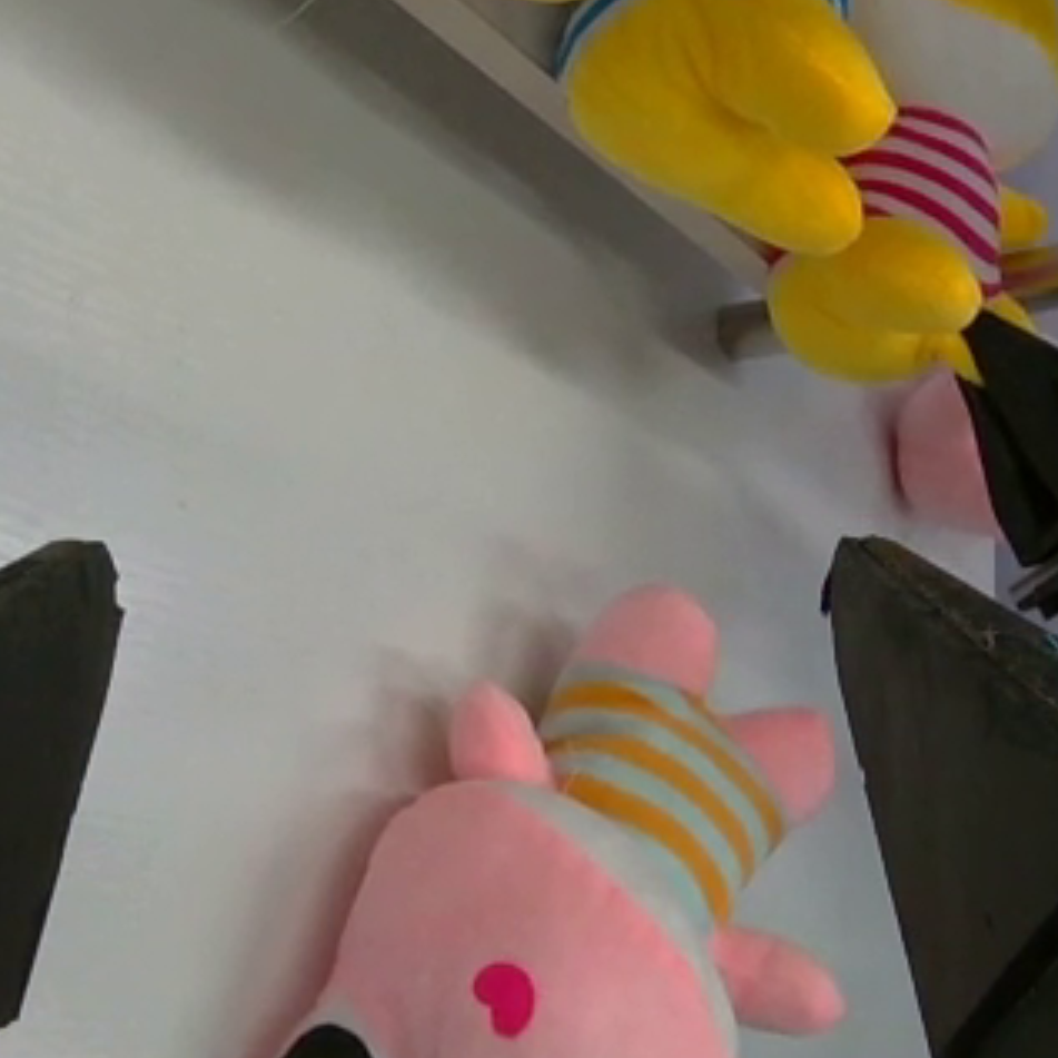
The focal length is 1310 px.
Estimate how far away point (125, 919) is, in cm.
29.0
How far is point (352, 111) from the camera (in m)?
0.38
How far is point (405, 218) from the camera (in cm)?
39.8
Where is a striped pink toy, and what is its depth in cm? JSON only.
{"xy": [549, 942], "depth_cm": 30.4}
